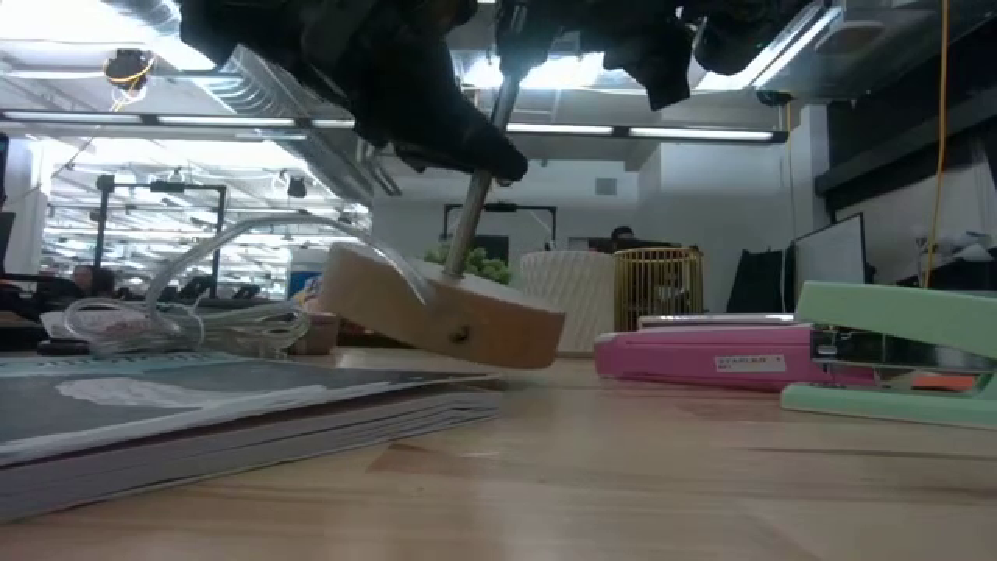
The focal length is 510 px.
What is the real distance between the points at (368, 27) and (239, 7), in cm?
12.7
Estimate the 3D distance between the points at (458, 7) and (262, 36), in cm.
11.5
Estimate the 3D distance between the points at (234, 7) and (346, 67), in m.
0.129
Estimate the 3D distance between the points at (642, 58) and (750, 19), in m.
0.086
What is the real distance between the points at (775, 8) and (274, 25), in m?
0.359
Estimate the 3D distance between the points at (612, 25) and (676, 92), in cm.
10.6
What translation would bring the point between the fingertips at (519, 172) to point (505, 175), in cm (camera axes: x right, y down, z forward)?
-0.8, 0.3, -0.6
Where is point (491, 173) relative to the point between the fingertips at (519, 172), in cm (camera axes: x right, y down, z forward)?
-1.7, 0.0, 0.6
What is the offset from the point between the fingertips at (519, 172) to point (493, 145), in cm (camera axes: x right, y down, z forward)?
-1.5, -1.2, -1.3
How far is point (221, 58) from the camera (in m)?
0.324
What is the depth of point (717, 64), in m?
0.441
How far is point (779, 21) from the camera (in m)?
0.396
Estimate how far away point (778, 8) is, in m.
0.389
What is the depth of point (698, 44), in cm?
44.2
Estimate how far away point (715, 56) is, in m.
0.433
